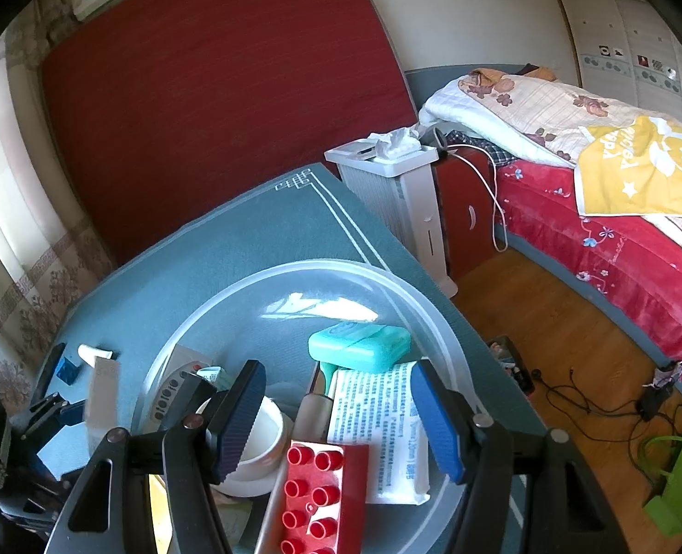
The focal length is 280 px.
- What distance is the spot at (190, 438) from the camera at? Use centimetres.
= 6.4
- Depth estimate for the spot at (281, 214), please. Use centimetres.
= 39.8
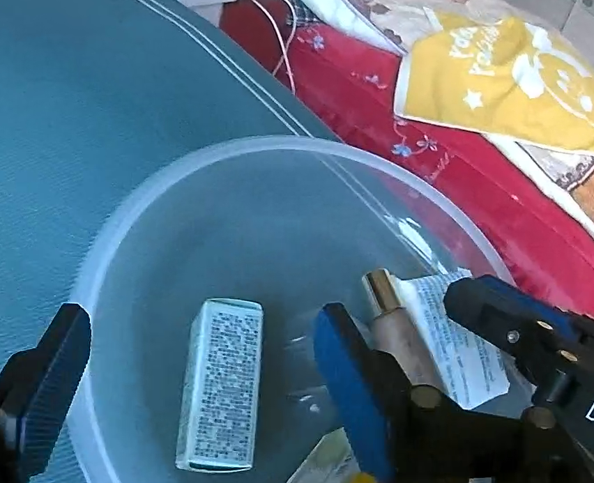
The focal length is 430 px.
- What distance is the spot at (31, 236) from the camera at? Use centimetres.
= 17.3
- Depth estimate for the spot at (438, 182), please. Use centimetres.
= 116.9
